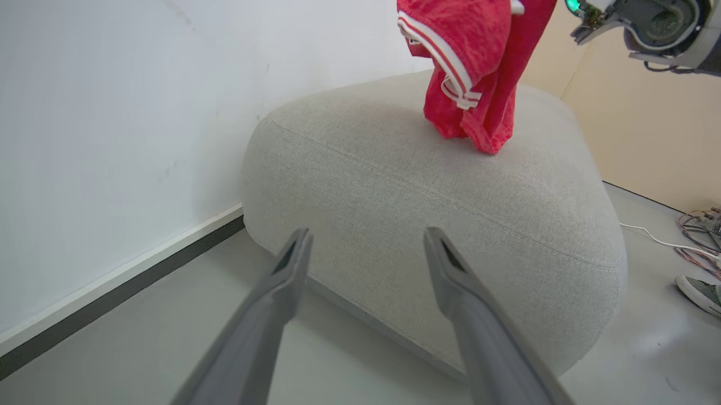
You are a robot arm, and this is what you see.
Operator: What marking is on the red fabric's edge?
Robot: It has white stripes along its edge.
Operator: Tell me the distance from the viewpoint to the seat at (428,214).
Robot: 12.5 inches.
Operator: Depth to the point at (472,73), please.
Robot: 10.0 inches.
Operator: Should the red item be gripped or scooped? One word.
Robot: Gripped
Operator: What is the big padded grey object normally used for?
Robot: It is normally used for sitting on.
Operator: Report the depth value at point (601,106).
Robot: 44.6 inches.
